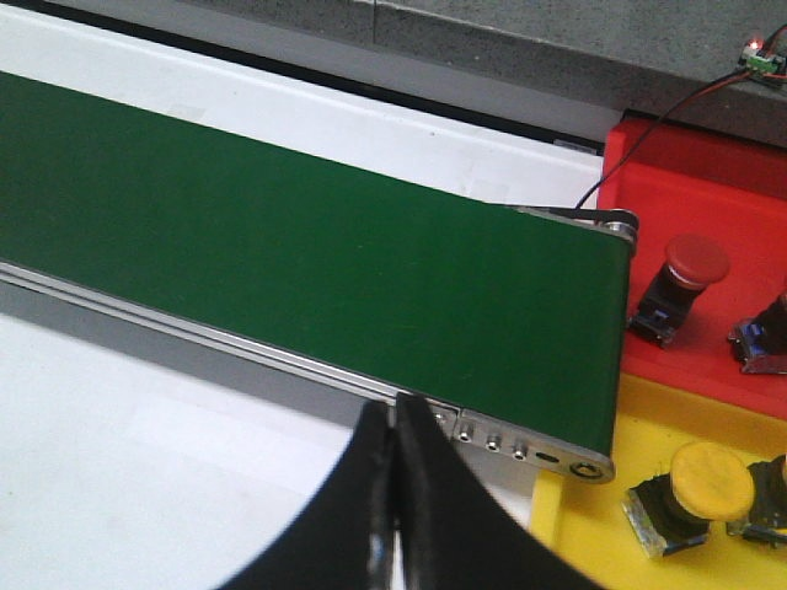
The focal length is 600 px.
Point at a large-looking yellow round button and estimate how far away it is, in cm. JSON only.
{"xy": [711, 479], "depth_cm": 28.5}
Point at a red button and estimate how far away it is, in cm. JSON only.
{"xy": [697, 258], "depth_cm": 36.8}
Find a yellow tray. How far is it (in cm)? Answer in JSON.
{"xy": [578, 519], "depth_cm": 34.6}
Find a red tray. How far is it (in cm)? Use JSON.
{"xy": [717, 187], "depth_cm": 51.6}
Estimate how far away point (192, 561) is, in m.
0.32
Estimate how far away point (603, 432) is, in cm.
30.6
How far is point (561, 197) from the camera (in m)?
0.51
